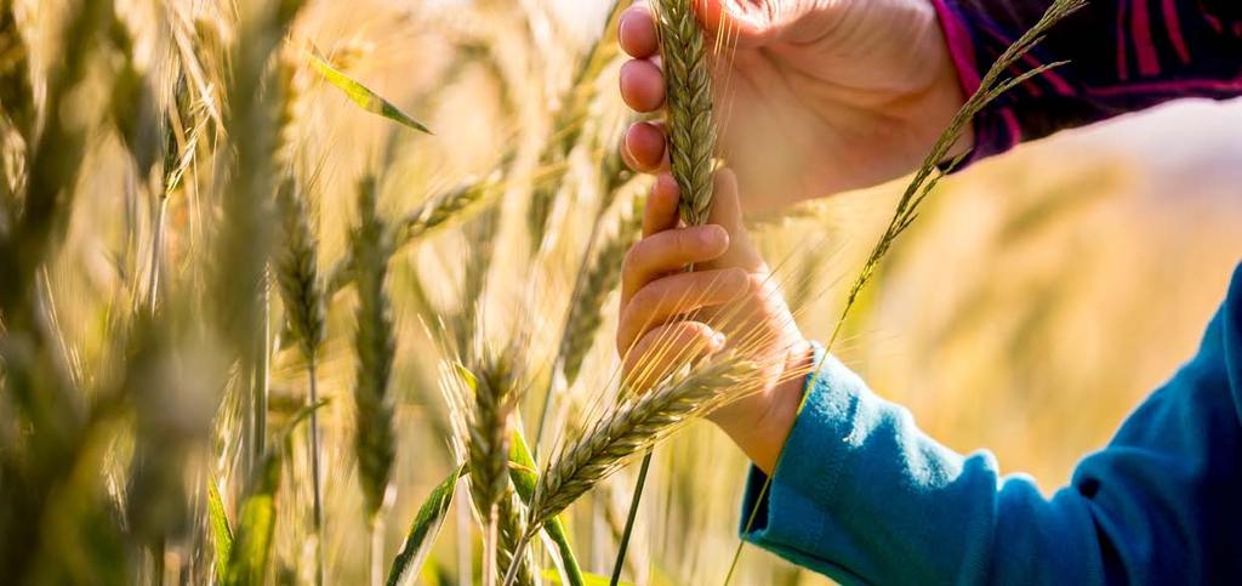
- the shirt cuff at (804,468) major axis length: 0.07 m
